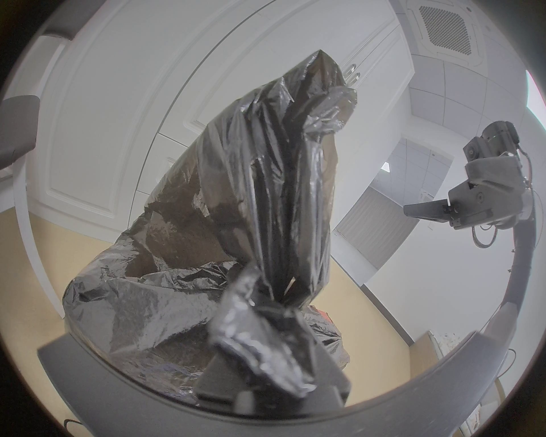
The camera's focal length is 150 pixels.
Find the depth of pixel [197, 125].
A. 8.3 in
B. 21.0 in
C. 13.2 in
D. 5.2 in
C.
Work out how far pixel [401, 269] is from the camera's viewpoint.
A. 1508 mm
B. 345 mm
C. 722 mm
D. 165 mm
A.
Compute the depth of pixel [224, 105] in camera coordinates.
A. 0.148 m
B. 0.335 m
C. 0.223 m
B.
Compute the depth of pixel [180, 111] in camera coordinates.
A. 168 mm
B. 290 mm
B.
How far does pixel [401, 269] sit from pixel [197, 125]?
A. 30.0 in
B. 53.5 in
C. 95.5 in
C.
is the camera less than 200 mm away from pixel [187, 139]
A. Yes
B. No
B.
